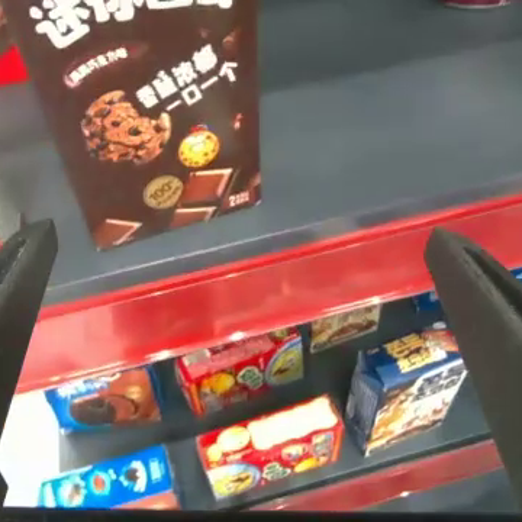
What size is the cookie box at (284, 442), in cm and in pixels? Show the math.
True size ~ 13.8 cm
Endpoints: (205, 469), (343, 423)
Apparent size = sqrt((343 - 205)**2 + (469 - 423)**2) = 145 px
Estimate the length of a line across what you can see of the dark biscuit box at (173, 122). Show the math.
True size ~ 8.1 cm
Endpoints: (52, 124), (257, 121)
Apparent size = sqrt((257 - 52)**2 + (124 - 121)**2) = 205 px
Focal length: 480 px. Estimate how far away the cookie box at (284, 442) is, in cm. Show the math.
Depth = focal length * true size / apparent size = 480 * 13.8 / 145 = 45.7 cm
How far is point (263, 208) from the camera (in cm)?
23.3
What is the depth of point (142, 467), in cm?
44.3
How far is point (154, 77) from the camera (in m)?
0.168
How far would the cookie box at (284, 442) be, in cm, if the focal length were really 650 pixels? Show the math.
Depth = focal length * true size / apparent size = 650 * 13.8 / 145 = 61.9 cm
